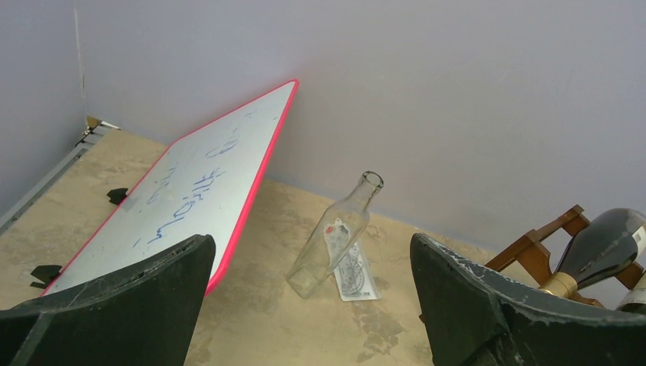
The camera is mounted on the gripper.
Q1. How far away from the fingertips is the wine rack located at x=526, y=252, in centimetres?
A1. ~42.1 centimetres

